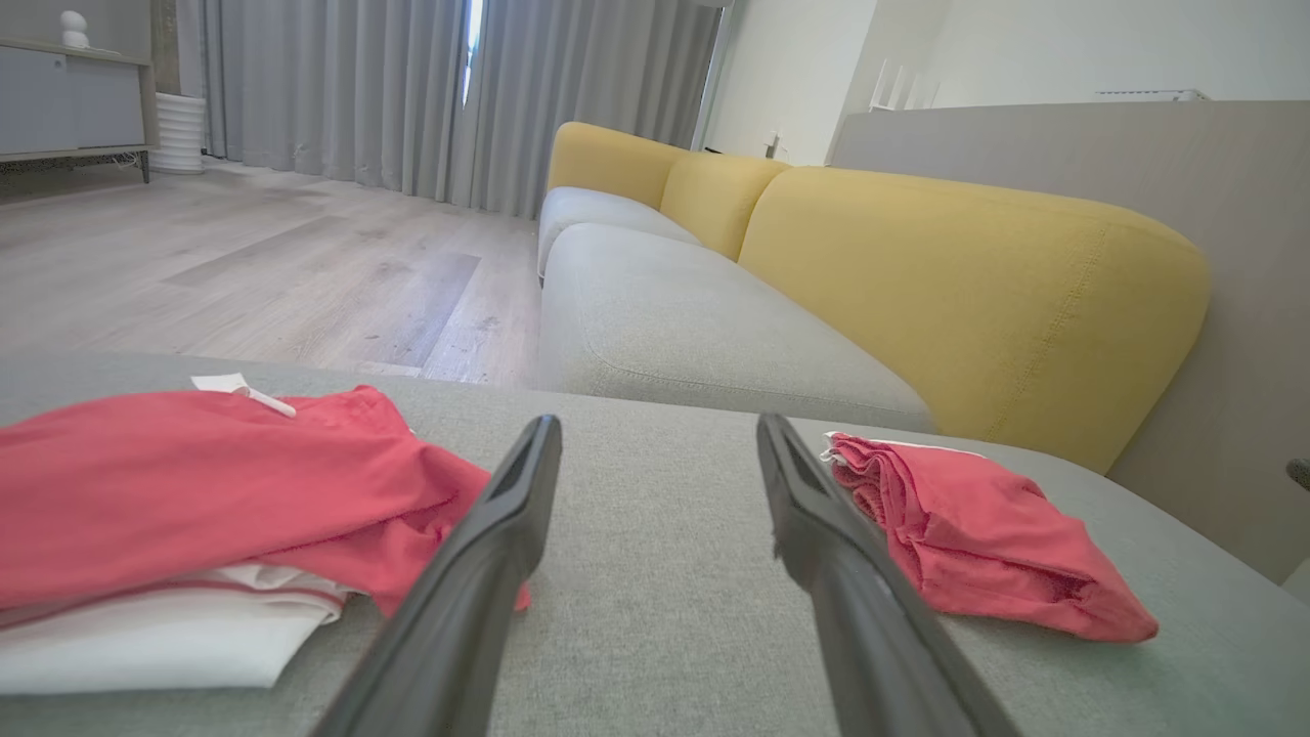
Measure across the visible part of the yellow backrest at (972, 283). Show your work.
True size: about 40.9 cm
Edges: (937, 424), (996, 187)
Size in the image = sqrt((996 - 937)^2 + (424 - 187)^2) = 244 px
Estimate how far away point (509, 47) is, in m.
3.023
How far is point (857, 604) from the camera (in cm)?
6.4
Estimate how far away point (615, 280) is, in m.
0.887
